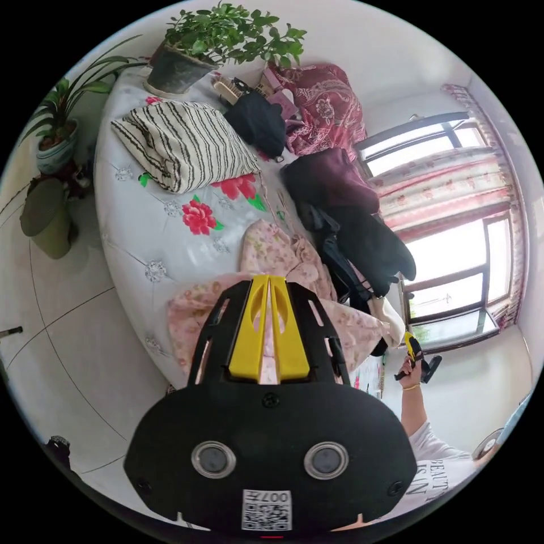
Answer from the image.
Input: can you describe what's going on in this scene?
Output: a gripper with yellow jaws is over a pale surface with red flowers on it, where clothes and fabrics are piled up. there are leafy plants in pots on the far side, and windows with floral curtains on the right. a person in a white shirt is partly visible at the lower right, holding up a black and yellow device.
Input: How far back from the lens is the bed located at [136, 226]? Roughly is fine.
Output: Seen from the camera, the bed located at [136, 226] lies at a depth of 20 cm.
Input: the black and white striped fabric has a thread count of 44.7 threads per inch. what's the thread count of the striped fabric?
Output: the striped fabric has a thread count of 44.7 threads per inch.
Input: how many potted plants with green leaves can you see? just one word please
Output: two
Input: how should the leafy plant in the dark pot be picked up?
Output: hold it firmly by the pot and keep it upright so the soil doesn't spill and the leaves don't get damaged.
